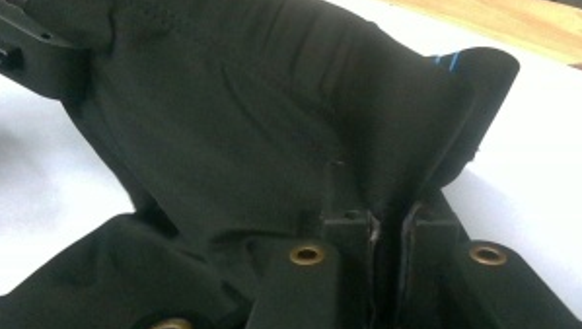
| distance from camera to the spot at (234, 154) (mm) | 138 |
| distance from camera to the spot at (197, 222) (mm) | 139 |
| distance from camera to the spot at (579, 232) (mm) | 179 |
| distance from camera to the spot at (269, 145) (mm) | 135 |
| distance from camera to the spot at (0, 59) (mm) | 156 |
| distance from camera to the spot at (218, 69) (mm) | 143 |
